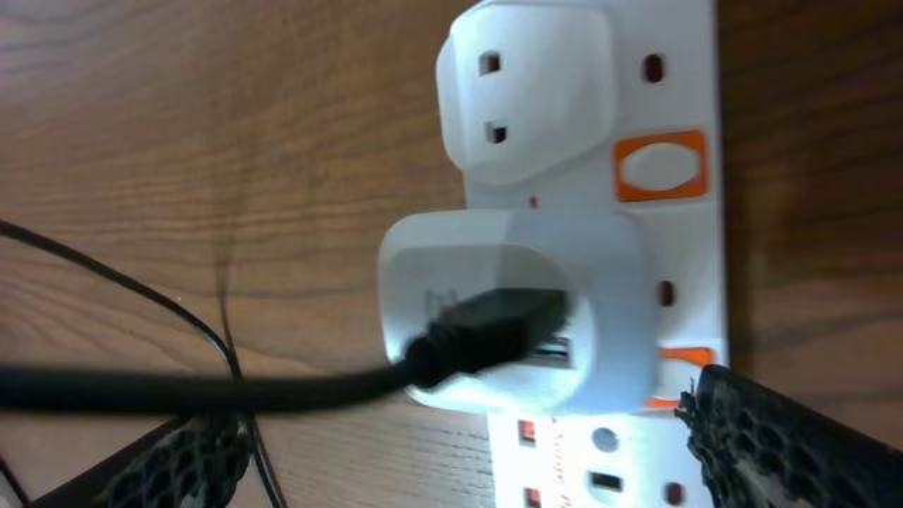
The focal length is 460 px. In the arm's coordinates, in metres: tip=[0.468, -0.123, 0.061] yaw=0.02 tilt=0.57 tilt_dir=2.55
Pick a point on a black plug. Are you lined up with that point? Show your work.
Black plug: at (484, 333)
Going straight down, the gripper lands at: (474, 395)
Gap right in the image ≈ 0.016 m
Gap up in the image ≈ 0.026 m
Image right, in the arm's axes = (cos(yaw), sin(yaw)) = (cos(0.02), sin(0.02)) = (1.000, 0.020)
Image up, in the arm's axes = (-sin(yaw), cos(yaw)) = (-0.020, 1.000)
Move = gap right × image right + gap up × image up = 0.016 × (1.000, 0.020) + 0.026 × (-0.020, 1.000) = (0.015, 0.026) m
New position = tip + move = (0.468, -0.123) + (0.015, 0.026) = (0.483, -0.097) m
Distance to move = √(0.015² + 0.026²) = 0.030 m
Lined up (within 0.02 m)? 0.030 ≥ 0.02, so no
